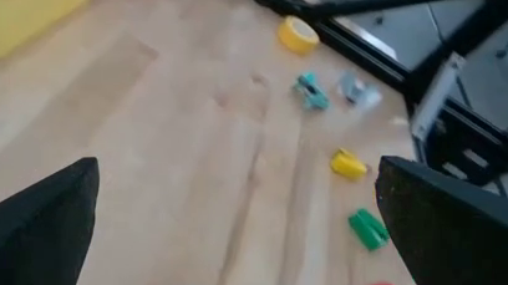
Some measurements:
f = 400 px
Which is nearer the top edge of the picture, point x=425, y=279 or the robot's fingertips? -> the robot's fingertips
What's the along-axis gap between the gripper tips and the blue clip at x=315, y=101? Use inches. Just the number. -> 15
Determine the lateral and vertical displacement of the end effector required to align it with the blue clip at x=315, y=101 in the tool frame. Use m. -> right: 0.14, down: 0.12
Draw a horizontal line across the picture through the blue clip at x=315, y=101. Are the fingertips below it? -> yes
